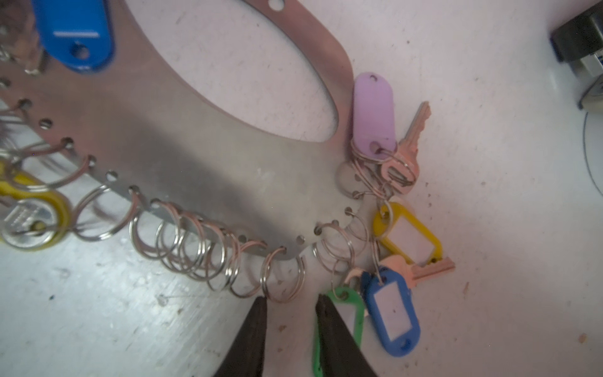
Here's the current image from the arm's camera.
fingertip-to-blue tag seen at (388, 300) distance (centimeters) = 5.5
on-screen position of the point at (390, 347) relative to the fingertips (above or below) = below
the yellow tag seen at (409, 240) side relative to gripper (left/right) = right
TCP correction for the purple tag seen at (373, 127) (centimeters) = right: 4.8, then up: 6.3
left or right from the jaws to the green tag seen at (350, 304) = right
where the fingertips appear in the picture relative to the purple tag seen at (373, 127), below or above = below
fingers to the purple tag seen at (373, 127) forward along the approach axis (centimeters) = 5.6
